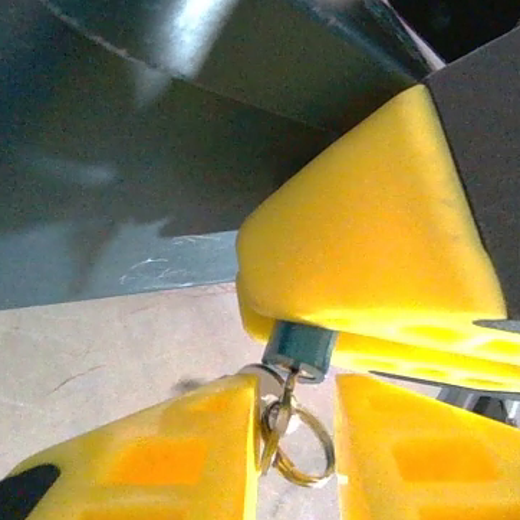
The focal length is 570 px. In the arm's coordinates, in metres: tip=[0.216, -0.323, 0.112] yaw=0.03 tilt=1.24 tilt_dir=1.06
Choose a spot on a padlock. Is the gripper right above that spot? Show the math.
Padlock: pixel (300, 349)
Where the gripper would land: (298, 405)
Offset right in the picture ≈ -0.008 m
Offset up in the picture ≈ 0.007 m
Picture right, in the arm's axes = (cos(yaw), sin(yaw)) = (cos(0.03), sin(0.03)) = (1.000, 0.030)
Picture up, in the arm's axes = (-sin(yaw), cos(yaw)) = (-0.030, 1.000)
Move = offset right × picture right + offset up × picture up = -0.008 × (1.000, 0.030) + 0.007 × (-0.030, 1.000) = (-0.008, 0.007) m
Target = tip + move = (0.216, -0.323) + (-0.008, 0.007) = (0.208, -0.316) m
Distance to move = √((-0.008)² + 0.007²) = 0.011 m
Lined up (within 0.02 m)? 0.011 < 0.02, so yes
